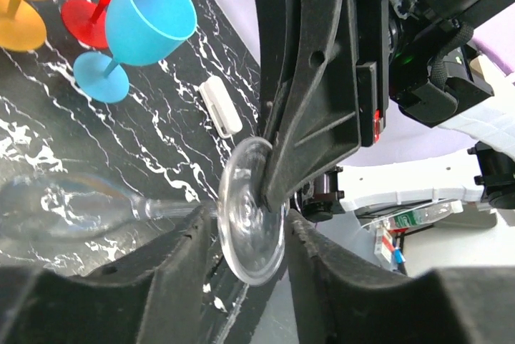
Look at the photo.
To reach the blue cup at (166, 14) from the image centre, should the gripper move away from or towards the image's left edge?
A) away from
B) towards
B
To bring the blue cup and the gripper together by moving only the gripper, which way should it go in the camera view: left or right?
A) left
B) right
A
Taking min over x of the image's centre point and the blue goblet, which would be picked, the object or the centre?
A) the centre
B) the object
B
If this photo were rotated 180 degrees, would the blue goblet end up right of centre?
A) yes
B) no
A
